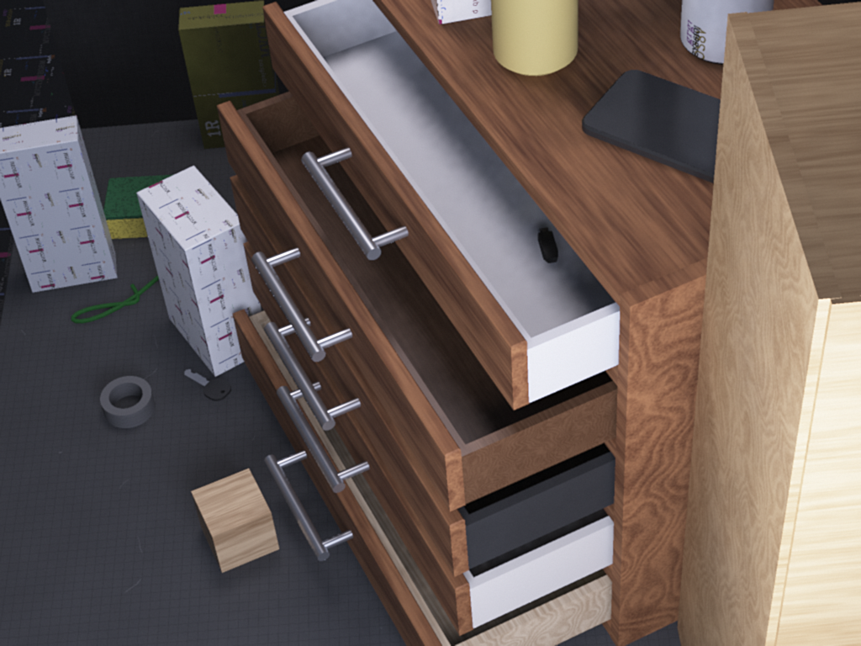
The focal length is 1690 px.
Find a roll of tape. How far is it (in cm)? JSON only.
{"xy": [131, 413], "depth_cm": 157.7}
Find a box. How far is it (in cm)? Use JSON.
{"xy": [226, 60], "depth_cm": 176.3}
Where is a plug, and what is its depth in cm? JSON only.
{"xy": [547, 245], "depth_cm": 123.1}
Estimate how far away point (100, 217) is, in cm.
166.6
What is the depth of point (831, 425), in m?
0.859
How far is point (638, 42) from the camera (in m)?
1.273
